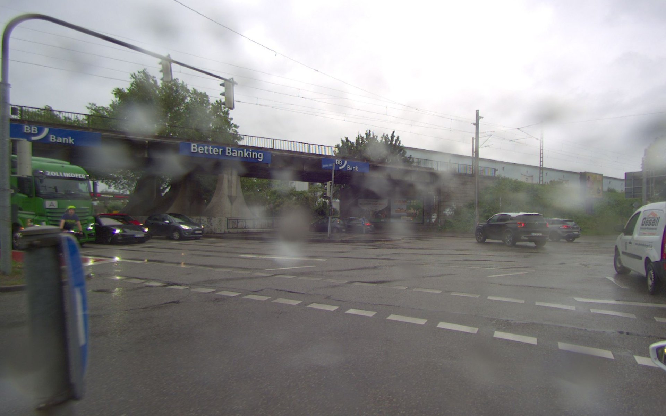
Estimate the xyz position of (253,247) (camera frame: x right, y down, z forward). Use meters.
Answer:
(-3.56, 1.53, 14.76)

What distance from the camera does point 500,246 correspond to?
1509cm

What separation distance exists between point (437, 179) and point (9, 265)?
115ft

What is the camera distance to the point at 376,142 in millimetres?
57507

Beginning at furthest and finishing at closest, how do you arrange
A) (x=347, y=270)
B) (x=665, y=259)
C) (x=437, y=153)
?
(x=437, y=153) → (x=347, y=270) → (x=665, y=259)

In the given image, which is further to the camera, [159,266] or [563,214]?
[563,214]

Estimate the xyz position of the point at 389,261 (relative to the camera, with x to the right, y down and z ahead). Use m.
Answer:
(1.72, 1.55, 10.89)

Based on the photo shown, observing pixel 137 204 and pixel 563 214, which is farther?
pixel 563 214

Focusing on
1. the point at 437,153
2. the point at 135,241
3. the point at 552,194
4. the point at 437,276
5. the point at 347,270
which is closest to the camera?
the point at 437,276

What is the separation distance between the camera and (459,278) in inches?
313

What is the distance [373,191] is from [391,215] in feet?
11.2

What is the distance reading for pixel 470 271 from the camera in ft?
28.7

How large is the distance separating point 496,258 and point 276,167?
24600mm

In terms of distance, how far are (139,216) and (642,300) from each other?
27.4 metres

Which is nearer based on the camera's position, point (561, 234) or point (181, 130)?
point (561, 234)

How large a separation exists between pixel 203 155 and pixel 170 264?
53.3ft

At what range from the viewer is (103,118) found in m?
48.7

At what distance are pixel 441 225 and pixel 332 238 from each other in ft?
68.7

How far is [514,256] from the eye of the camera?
39.2 feet

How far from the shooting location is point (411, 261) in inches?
426

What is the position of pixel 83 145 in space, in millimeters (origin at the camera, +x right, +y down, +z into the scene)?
(-16410, -4046, 22249)

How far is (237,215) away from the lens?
2713cm

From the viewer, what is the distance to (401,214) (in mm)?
37922
